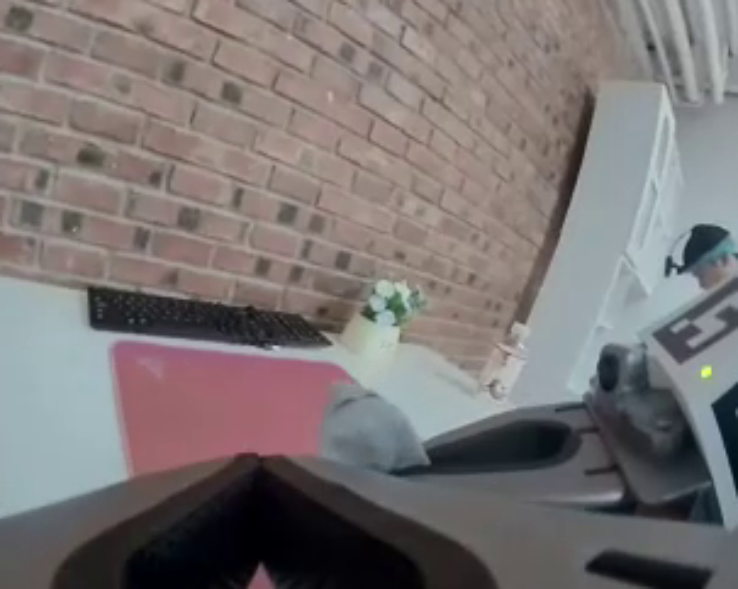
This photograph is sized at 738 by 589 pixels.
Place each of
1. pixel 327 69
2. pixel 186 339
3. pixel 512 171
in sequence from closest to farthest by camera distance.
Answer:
1. pixel 186 339
2. pixel 327 69
3. pixel 512 171

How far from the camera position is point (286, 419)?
0.420 m

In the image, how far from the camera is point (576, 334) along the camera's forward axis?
4.405ft

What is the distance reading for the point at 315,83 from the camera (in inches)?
25.34

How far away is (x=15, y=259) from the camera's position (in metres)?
0.395

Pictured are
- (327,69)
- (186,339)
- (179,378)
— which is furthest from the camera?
(327,69)

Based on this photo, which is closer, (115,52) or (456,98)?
(115,52)

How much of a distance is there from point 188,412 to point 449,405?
1.682 feet

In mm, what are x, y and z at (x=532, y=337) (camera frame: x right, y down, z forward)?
(636, 164, 1449)

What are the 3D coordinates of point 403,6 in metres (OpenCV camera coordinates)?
(0.113, -0.634, 0.710)

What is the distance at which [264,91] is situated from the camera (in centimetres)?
58.2

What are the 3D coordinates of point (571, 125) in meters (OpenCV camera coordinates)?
(0.838, -0.652, 1.393)

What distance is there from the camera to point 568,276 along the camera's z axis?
1394 mm

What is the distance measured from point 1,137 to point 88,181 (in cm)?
15.4

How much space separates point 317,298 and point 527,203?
0.905 metres

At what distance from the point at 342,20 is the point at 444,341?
0.983 m

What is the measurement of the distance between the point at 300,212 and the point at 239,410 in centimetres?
44.9

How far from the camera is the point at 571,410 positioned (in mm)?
191

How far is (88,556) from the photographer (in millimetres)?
45

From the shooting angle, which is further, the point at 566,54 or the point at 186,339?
the point at 566,54

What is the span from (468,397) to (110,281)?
2.468ft

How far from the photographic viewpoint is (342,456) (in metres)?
0.153

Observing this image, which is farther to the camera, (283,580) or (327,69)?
(327,69)
